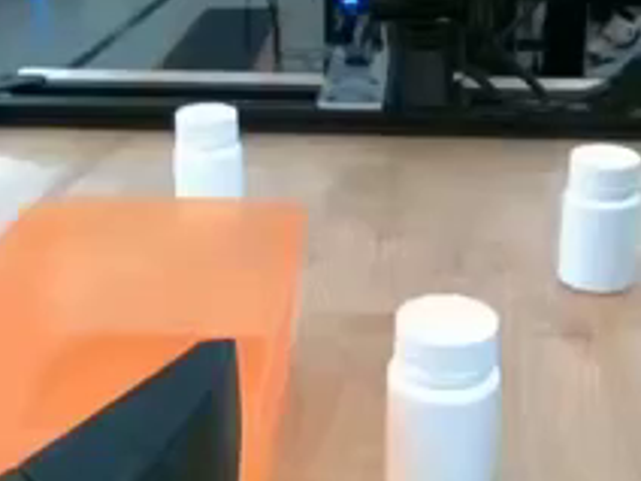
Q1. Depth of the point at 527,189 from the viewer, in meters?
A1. 0.633 m

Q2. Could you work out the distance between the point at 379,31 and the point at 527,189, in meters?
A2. 0.250 m

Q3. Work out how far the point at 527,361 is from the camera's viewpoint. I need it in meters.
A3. 0.443 m

